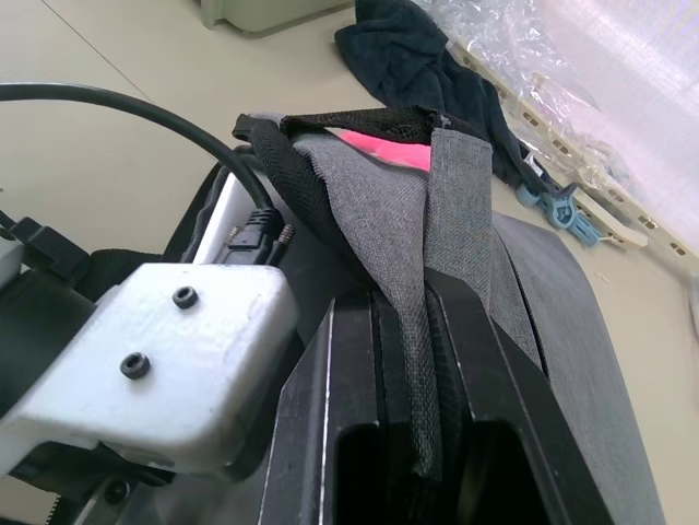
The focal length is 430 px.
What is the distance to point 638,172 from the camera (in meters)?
0.50

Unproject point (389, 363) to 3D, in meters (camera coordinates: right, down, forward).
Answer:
(0.007, 0.016, 0.066)

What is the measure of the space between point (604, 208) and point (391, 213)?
17.68 inches

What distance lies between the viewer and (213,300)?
0.09m

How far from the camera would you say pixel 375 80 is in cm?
44.1

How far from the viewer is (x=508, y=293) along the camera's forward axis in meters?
0.13

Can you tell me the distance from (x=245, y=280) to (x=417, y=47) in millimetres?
414

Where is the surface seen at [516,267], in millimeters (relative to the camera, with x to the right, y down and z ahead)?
(57, 3, 142)

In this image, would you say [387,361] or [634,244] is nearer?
[387,361]

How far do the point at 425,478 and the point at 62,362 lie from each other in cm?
7.8

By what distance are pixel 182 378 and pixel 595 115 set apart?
597 millimetres

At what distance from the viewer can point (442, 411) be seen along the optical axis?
64 mm

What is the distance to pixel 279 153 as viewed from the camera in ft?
0.35

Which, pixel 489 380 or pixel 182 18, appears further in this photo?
pixel 182 18

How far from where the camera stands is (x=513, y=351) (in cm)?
6.5

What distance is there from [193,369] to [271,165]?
0.166 ft

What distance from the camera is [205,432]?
0.08m

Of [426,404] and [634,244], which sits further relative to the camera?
[634,244]

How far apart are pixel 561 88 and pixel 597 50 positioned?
8.2cm

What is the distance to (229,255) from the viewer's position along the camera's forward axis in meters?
0.12

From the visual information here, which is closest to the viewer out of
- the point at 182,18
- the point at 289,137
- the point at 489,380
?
the point at 489,380

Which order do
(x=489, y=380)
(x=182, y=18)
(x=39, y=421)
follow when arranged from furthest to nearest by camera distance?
1. (x=182, y=18)
2. (x=39, y=421)
3. (x=489, y=380)

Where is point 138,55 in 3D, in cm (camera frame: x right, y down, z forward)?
(-16.3, -15.9, 33.2)
